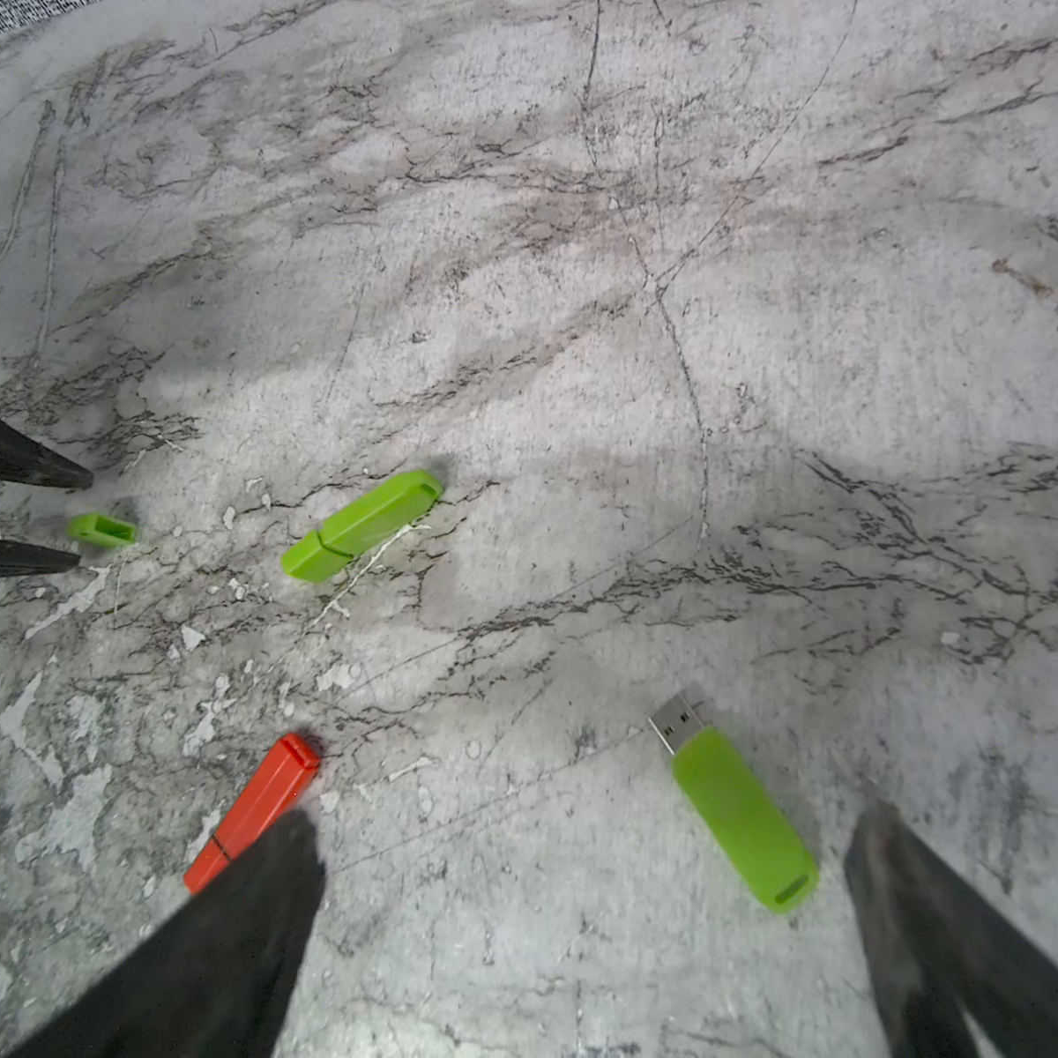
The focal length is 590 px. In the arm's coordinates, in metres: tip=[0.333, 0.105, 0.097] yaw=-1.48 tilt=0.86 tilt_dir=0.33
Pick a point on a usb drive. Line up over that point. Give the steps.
Usb drive: pixel (722, 787)
Going straight down, the gripper lands at: (671, 806)
Error right in the picture: about 0.016 m
Error up in the picture: about 0.006 m
Picture right, in the arm's axes = (cos(yaw), sin(yaw)) = (cos(-1.48), sin(-1.48)) = (0.091, -0.996)
Picture up, in the arm's axes = (-sin(yaw), cos(yaw)) = (0.996, 0.091)
Move = error right * picture right + error up * picture up = 0.016 * (0.091, -0.996) + 0.006 * (0.996, 0.091) = (0.007, -0.015) m
Target = tip + move = (0.333, 0.105) + (0.007, -0.015) = (0.340, 0.090) m
Length of the move = sqrt(0.007^2 + (-0.015)^2) = 0.017 m
Lined up before moving (within 0.02 m)? 0.017 < 0.02, so yes
